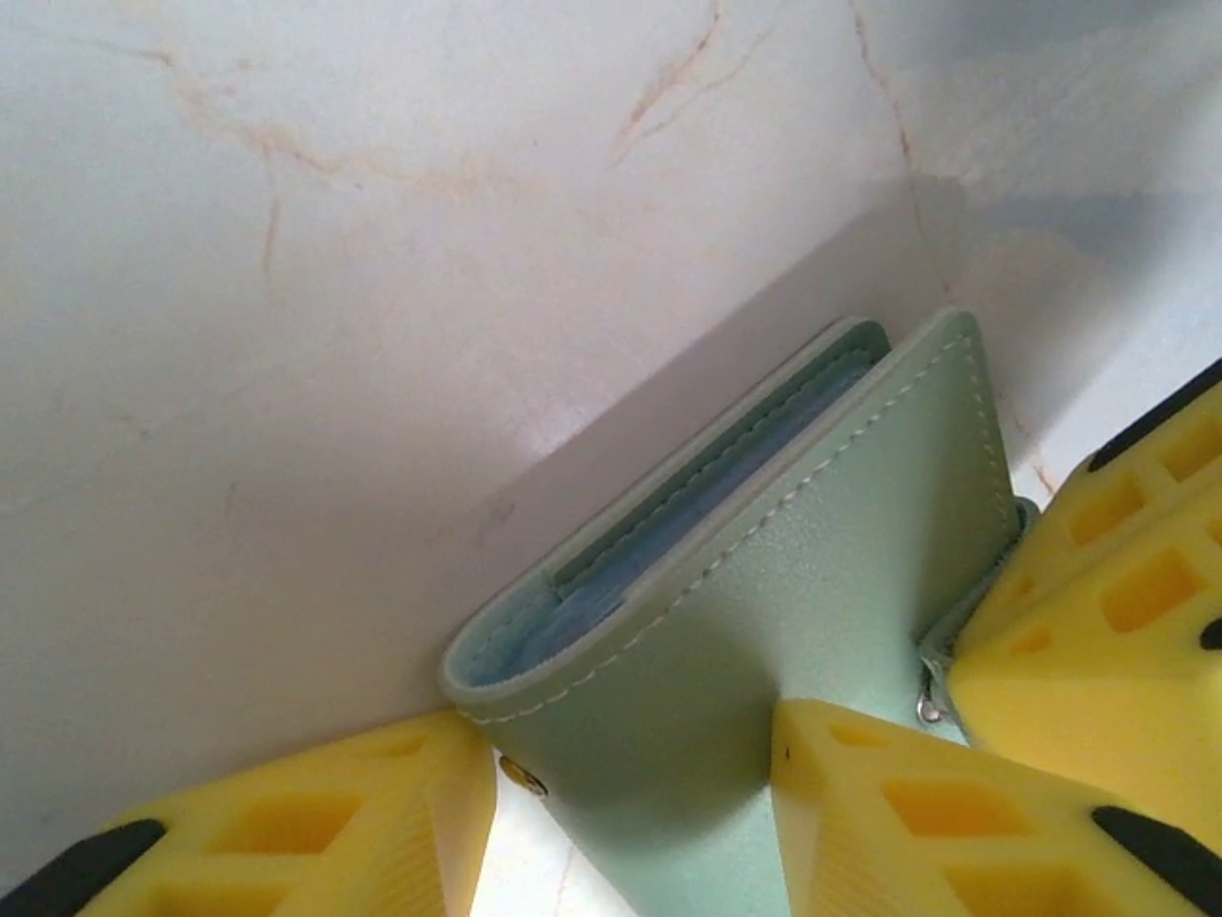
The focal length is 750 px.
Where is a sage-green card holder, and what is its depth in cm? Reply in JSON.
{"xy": [783, 562], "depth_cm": 8.7}
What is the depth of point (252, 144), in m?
0.065
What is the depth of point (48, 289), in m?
0.061
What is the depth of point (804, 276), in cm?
10.1
